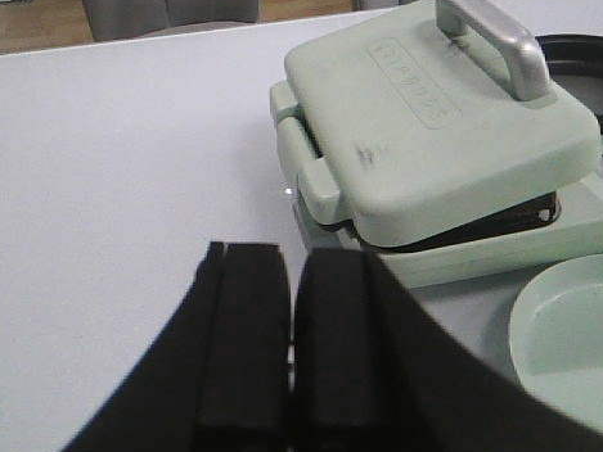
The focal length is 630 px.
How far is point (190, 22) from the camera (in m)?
1.761
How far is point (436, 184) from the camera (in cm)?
38.1
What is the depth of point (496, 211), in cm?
39.0
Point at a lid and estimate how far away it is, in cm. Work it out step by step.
Location: (419, 131)
Endpoints: (286, 173), (545, 71)
Size in the image = √((545 - 286)² + (173 - 71)²) = 278 px
Actual size ≈ 19.6 cm
Distance = focal length · actual size / size in the image = 630 · 19.6 / 278 = 44.4 cm
